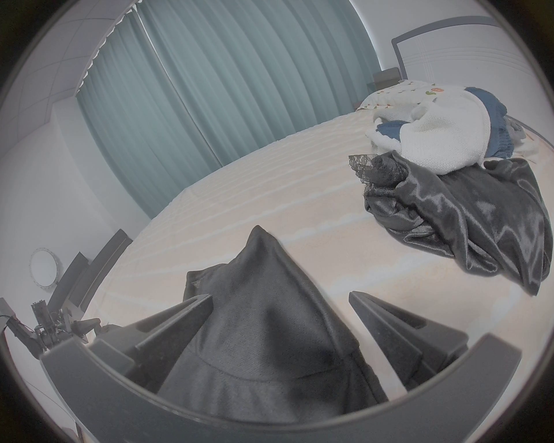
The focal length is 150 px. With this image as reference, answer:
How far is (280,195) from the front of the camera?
0.289 meters

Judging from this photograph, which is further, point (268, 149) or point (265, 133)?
point (265, 133)

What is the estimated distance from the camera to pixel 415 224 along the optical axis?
101mm

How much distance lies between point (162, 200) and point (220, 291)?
2.264 m

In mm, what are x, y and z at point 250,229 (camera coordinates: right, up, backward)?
(-44, -13, -246)

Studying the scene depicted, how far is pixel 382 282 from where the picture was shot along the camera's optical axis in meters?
0.099

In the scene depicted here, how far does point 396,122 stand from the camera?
0.149m

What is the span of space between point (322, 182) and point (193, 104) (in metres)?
1.539

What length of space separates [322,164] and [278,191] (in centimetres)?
12.0

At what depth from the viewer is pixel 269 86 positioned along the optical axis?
961 millimetres

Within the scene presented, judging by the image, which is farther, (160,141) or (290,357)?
(160,141)

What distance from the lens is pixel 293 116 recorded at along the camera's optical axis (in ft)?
3.621

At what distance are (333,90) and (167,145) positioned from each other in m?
1.704

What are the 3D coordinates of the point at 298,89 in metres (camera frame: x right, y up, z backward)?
(0.177, 1.065, -0.963)

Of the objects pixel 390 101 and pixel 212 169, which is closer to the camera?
pixel 390 101

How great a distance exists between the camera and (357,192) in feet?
0.637

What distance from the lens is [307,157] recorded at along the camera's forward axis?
0.404 meters

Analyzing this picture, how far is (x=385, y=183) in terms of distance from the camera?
126 mm

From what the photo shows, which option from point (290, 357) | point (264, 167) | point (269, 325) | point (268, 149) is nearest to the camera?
point (290, 357)

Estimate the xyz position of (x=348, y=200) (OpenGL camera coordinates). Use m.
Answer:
(0.097, 0.028, -0.190)

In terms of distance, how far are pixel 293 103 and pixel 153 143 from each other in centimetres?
154.1

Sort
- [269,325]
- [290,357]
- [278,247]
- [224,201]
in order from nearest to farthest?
[290,357]
[269,325]
[278,247]
[224,201]

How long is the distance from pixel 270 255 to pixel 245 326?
0.077 metres
